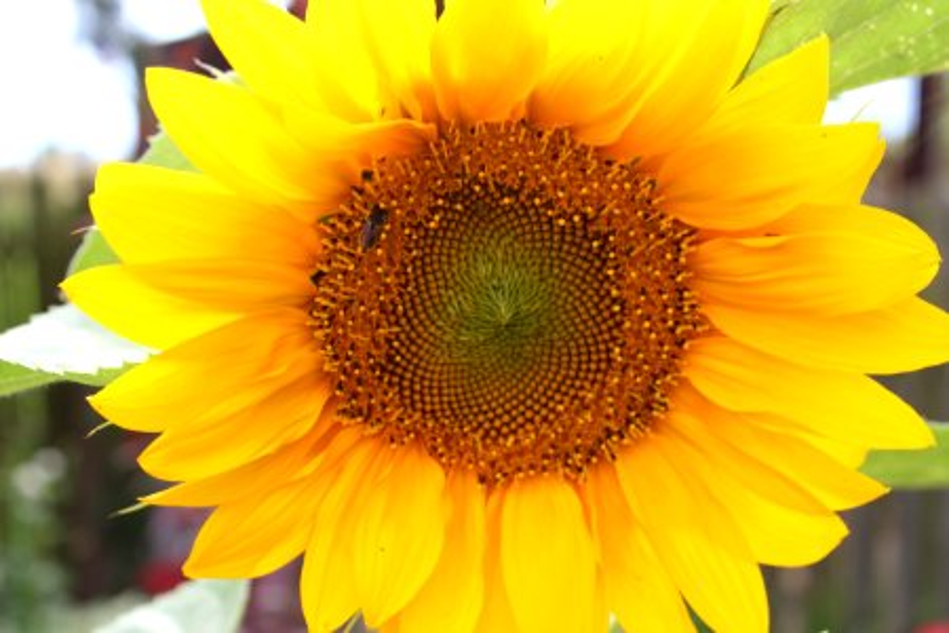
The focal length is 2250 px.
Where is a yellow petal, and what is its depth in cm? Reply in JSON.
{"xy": [815, 271], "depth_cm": 46.5}
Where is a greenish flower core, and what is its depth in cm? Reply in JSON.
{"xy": [507, 300], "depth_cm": 50.5}
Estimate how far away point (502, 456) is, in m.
0.511
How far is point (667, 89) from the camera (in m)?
0.445
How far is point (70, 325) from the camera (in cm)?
47.0
